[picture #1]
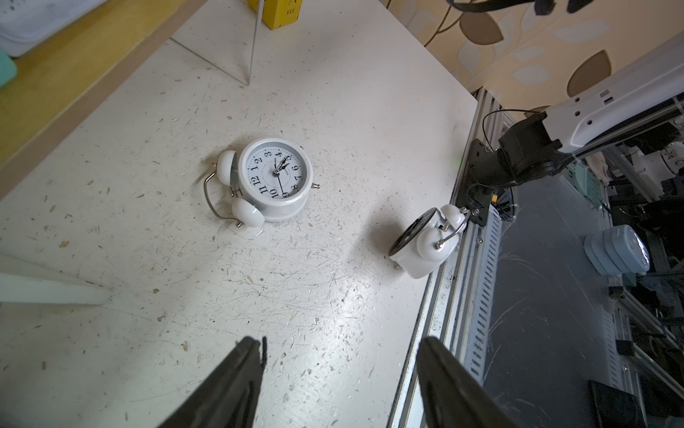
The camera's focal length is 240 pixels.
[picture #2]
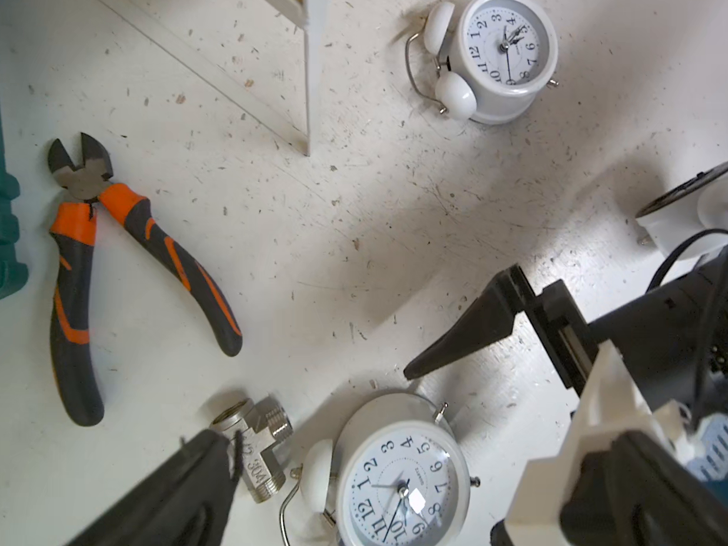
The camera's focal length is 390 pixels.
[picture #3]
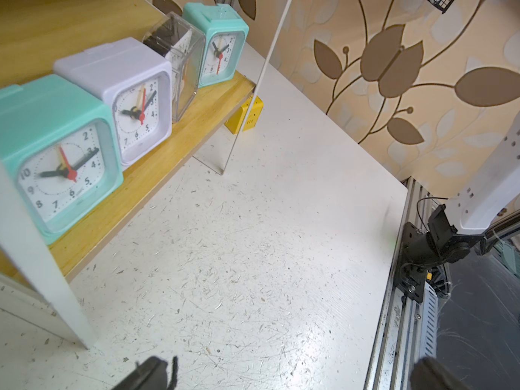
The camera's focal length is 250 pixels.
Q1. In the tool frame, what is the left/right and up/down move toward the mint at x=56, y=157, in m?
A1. Left: 0.116 metres, up: 0.060 metres.

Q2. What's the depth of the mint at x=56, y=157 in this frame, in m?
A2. 0.124 metres.

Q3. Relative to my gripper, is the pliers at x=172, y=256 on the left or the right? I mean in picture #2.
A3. Left.

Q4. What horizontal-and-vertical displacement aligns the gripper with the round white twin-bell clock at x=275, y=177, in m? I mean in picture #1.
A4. Left: 0.072 metres, up: 0.001 metres.

